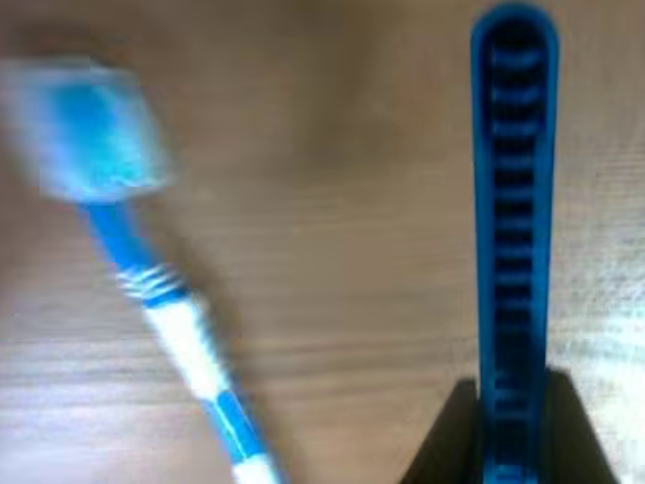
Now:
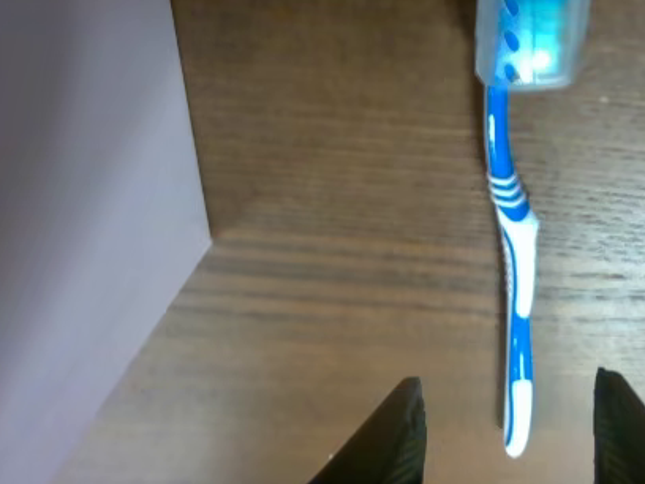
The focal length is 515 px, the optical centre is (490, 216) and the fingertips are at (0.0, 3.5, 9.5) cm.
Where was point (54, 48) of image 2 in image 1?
out of view
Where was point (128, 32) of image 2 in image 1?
out of view
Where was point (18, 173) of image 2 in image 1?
out of view
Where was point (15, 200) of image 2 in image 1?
out of view
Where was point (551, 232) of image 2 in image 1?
[222, 314]
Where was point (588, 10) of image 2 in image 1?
[162, 128]
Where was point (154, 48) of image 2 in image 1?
out of view
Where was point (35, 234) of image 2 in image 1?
out of view
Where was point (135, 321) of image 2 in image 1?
out of view
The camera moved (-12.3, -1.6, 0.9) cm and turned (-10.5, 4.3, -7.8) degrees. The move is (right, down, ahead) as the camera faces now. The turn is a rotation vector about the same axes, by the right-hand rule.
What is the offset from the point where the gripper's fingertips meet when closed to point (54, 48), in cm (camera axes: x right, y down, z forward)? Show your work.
Match in image 1: out of view, so can't triangulate
Depth by eye: about 8.5 cm
Right of the camera = (x - centre x) * depth / focal length = (54 - 490) * 8.5 / 515 = -7.2 cm
Down from the camera = (y - centre y) * depth / focal length = (48 - 216) * 8.5 / 515 = -2.8 cm
Offset = (right, down, depth) - fingertips = (-7.2, -2.8, 8.5) - (0.0, 3.5, 9.5) = (-7.2, -6.3, -1.0) cm
Between the fingers? no
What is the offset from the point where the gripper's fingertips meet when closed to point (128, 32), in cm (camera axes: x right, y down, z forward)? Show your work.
Match in image 1: out of view, so can't triangulate
Depth by eye: about 10.5 cm
Right of the camera = (x - centre x) * depth / focal length = (128 - 490) * 10.5 / 515 = -7.4 cm
Down from the camera = (y - centre y) * depth / focal length = (32 - 216) * 10.5 / 515 = -3.8 cm
Offset = (right, down, depth) - fingertips = (-7.4, -3.8, 10.5) - (0.0, 3.5, 9.5) = (-7.4, -7.3, 1.0) cm
Between the fingers? no
